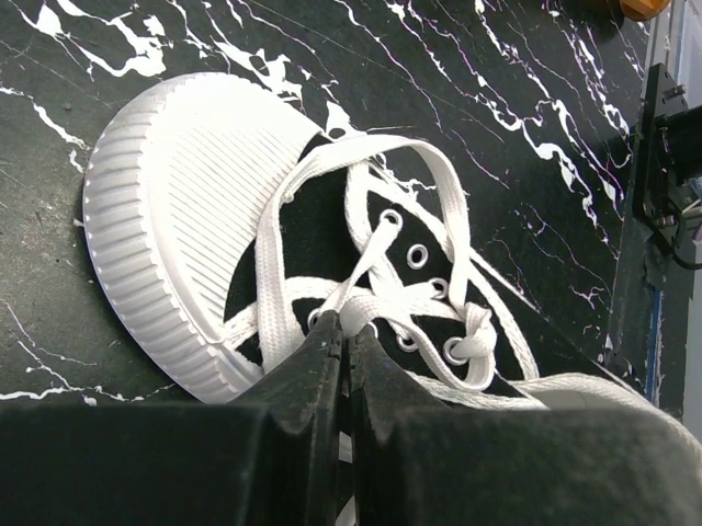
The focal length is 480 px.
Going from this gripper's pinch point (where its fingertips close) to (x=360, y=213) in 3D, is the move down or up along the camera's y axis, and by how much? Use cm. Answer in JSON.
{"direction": "up", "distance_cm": 3.5}

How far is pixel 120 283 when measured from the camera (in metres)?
0.128

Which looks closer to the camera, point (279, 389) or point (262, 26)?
point (279, 389)

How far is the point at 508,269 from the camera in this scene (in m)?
0.271

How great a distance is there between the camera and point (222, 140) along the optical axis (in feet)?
0.440

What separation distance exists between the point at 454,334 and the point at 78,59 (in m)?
0.153

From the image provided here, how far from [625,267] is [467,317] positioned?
26.6 cm

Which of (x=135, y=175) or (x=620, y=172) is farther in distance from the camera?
(x=620, y=172)

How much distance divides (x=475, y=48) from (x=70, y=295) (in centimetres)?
26.3

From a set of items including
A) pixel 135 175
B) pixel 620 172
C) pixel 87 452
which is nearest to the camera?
pixel 87 452

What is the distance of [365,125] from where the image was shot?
0.738 ft

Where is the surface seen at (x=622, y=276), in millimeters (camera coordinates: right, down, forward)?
(205, 10, 356)

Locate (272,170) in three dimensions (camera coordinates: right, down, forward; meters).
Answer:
(-0.023, -0.028, 0.142)

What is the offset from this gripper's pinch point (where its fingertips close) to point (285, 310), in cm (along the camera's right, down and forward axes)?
(-1.6, -0.6, -1.7)

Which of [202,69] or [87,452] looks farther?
[202,69]

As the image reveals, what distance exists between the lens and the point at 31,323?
0.437 feet

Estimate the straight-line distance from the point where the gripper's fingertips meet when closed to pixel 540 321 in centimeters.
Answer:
7.7

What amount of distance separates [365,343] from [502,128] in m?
0.225

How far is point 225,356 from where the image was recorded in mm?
131

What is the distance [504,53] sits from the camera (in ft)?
1.020

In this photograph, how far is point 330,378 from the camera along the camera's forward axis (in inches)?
3.63

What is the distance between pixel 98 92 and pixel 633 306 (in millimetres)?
372

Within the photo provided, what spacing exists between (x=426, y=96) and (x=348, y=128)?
6.2 cm

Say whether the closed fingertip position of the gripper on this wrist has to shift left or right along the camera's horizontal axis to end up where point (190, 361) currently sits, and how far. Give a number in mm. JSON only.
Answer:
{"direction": "left", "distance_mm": 43}

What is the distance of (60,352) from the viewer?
0.136 meters

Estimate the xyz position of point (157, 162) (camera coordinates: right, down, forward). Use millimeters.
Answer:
(-51, -26, 124)

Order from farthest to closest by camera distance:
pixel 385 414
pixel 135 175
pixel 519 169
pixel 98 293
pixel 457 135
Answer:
pixel 519 169, pixel 457 135, pixel 98 293, pixel 135 175, pixel 385 414
